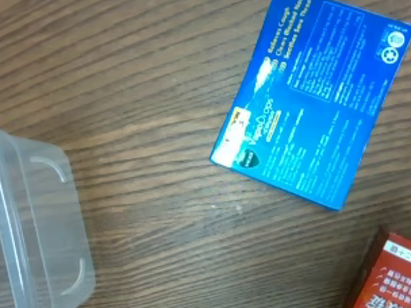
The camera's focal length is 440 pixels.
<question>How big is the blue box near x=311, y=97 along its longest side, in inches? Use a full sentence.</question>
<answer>Measured along its longest side, the blue box near x=311, y=97 is about 4.4 inches.</answer>
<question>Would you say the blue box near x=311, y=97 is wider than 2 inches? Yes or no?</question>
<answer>Yes</answer>
